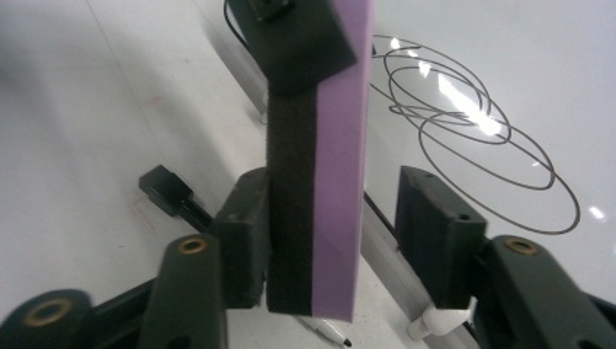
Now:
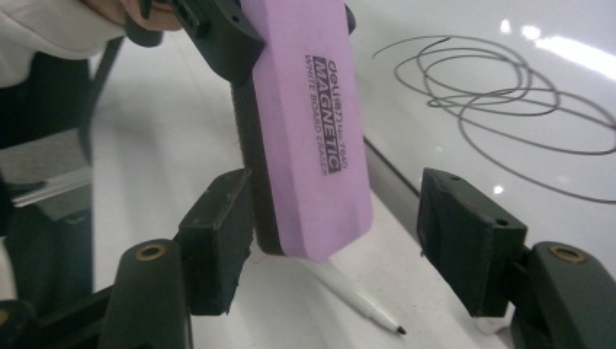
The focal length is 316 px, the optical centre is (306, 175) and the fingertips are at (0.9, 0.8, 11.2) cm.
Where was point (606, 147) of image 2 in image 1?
[543, 184]
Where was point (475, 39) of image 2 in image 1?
[446, 57]
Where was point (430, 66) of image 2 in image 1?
[397, 70]
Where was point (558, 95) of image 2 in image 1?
[510, 129]
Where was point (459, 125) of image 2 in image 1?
[419, 137]
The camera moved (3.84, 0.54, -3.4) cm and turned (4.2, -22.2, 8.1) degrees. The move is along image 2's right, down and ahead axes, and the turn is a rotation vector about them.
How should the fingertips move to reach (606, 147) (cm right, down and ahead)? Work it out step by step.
Match in image 1: (543, 184)
Lens distortion: small
Without the rotation = (543, 184) rotated by (-4.2, 22.2, -8.1) degrees = (833, 155)
Shift in x = 833 - 606 = 227 px
Pixels from centre = 833 - 306 = 527 px
Depth = (focal length * move right - pixels from centre * move ahead) / shift = (316 * 3.84 - 527 * (-3.4)) / 227 = (1213.44 - (-1791.8)) / 227 = 3005.24 / 227 = 13.2 cm
Right of the camera = (x - centre x) * depth / focal length = (606 - 306) * 13.2 / 316 = 12.5 cm
Down from the camera = (y - centre y) * depth / focal length = (147 - 175) * 13.2 / 316 = -1.2 cm
Offset = (right, down, depth) - fingertips = (12.5, -1.2, 13.2) - (0.9, 0.8, 11.2) = (11.6, -2.0, 2.0) cm
Between the fingers? no
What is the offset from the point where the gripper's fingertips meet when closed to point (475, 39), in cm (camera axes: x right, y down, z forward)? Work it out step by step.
Match in image 1: (446, 57)
Lens distortion: small
Without the rotation = (446, 57) rotated by (-4.2, 22.2, -8.1) degrees = (600, 19)
Shift in x = 600 - 475 = 125 px
Pixels from centre = 600 - 306 = 294 px
Depth = (focal length * move right - pixels from centre * move ahead) / shift = (316 * 3.84 - 294 * (-3.4)) / 125 = (1213.44 - (-999.6)) / 125 = 2213.04 / 125 = 17.7 cm
Right of the camera = (x - centre x) * depth / focal length = (475 - 306) * 17.7 / 316 = 9.5 cm
Down from the camera = (y - centre y) * depth / focal length = (39 - 175) * 17.7 / 316 = -7.6 cm
Offset = (right, down, depth) - fingertips = (9.5, -7.6, 17.7) - (0.9, 0.8, 11.2) = (8.6, -8.4, 6.5) cm
Between the fingers? no
